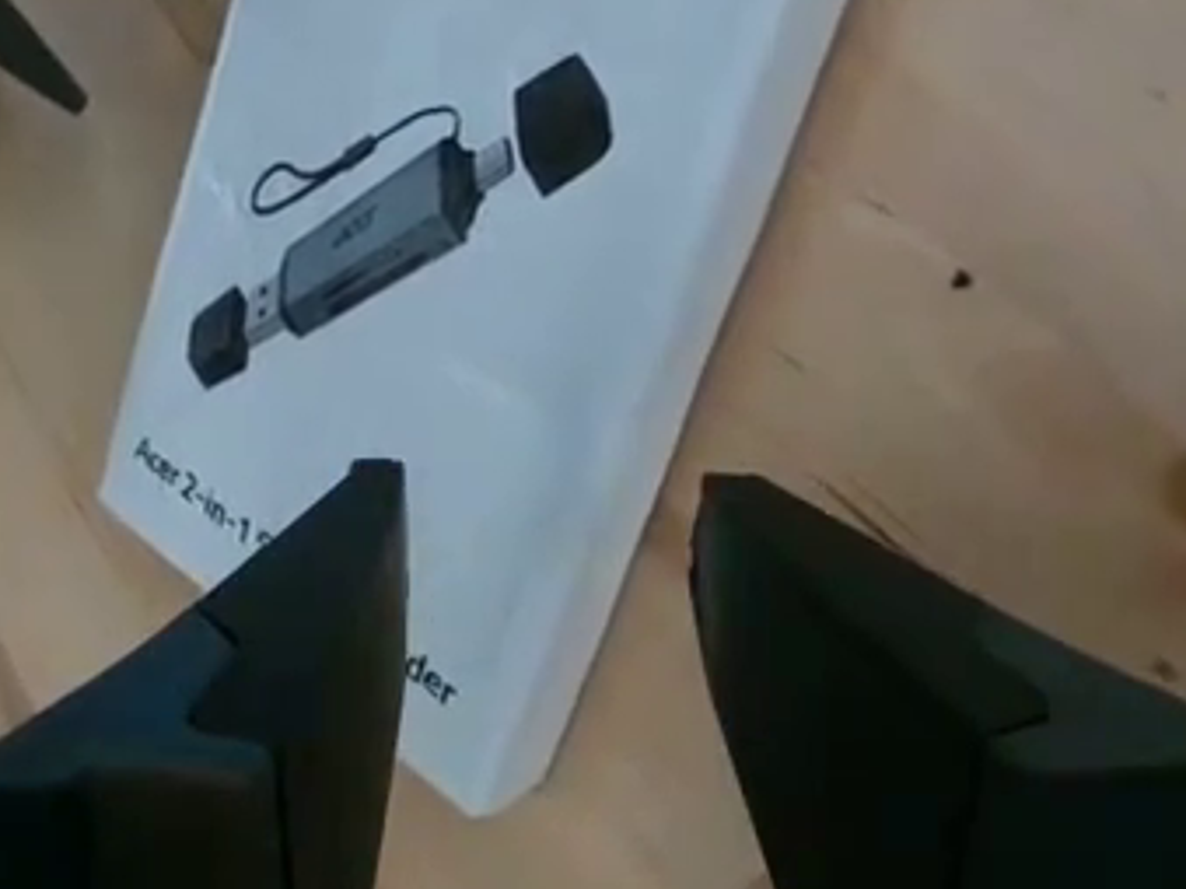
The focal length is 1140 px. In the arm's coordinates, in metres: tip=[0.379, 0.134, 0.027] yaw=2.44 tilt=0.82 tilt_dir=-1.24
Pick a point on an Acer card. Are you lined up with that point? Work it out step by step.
Acer card: at (470, 274)
Going straight down, the gripper lands at: (725, 479)
Offset right in the image ≈ -0.023 m
Offset up in the image ≈ 0.023 m
Image right, in the arm's axes = (cos(yaw), sin(yaw)) = (cos(2.44), sin(2.44)) = (-0.764, 0.645)
Image up, in the arm's axes = (-sin(yaw), cos(yaw)) = (-0.645, -0.764)
Move = offset right × image right + offset up × image up = -0.023 × (-0.764, 0.645) + 0.023 × (-0.645, -0.764) = (0.003, -0.032) m
Target = tip + move = (0.379, 0.134) + (0.003, -0.032) = (0.382, 0.102) m
Length of the move = √(0.003² + (-0.032)²) = 0.032 m
Lined up (within 0.02 m)? 0.032 ≥ 0.02, so no
